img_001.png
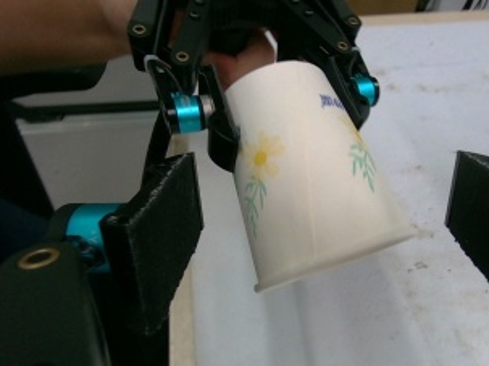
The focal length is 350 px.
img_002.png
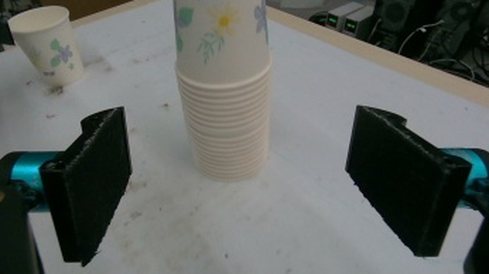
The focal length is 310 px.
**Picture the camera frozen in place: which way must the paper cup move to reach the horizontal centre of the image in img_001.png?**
left

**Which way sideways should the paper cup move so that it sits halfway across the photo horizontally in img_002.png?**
right

